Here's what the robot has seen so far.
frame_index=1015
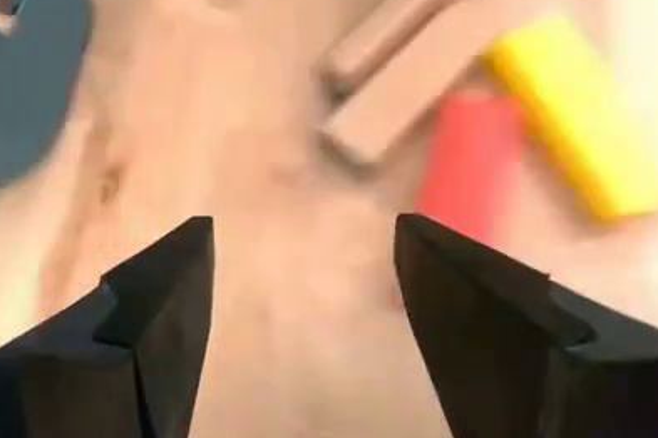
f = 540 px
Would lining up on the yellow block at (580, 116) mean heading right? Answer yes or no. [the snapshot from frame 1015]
Yes
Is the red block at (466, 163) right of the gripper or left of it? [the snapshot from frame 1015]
Right
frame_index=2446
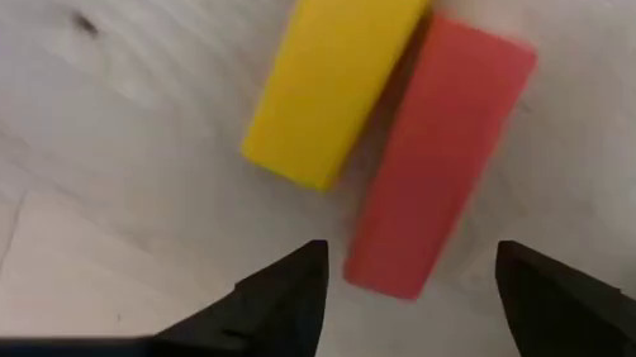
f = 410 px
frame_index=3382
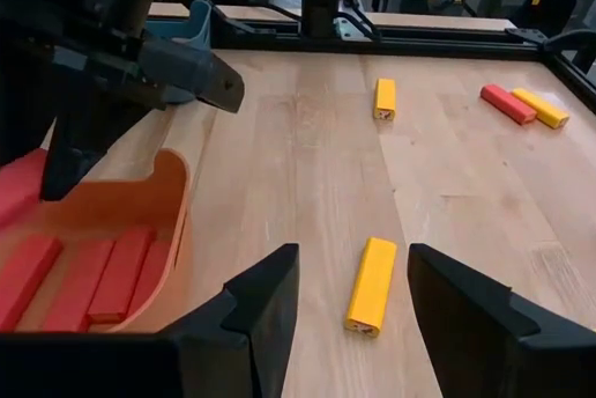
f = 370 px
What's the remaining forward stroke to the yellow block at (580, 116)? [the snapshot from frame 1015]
About 74 mm
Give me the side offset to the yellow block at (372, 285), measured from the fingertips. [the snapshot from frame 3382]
Right by 25 mm
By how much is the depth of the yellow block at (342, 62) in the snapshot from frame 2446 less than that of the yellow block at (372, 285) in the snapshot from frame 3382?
184 mm
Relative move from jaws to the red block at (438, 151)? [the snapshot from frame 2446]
Right by 4 mm, up by 29 mm, back by 3 mm
